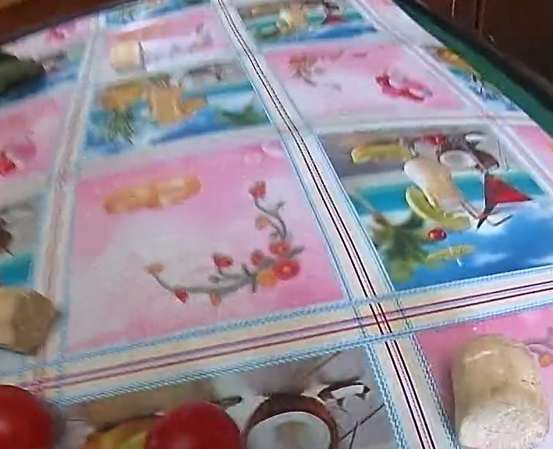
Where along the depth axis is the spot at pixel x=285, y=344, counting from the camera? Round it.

~19 centimeters.

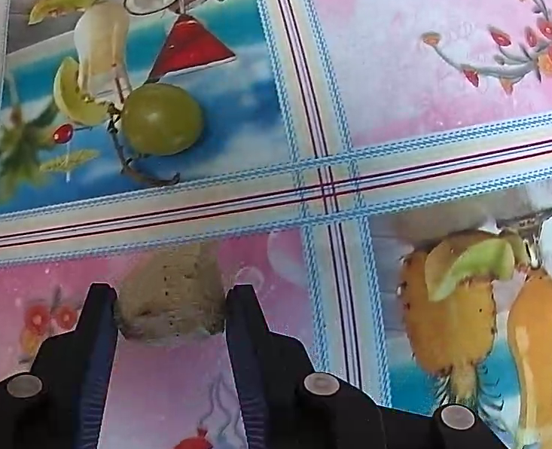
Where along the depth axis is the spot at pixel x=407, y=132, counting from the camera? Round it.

~16 centimeters.

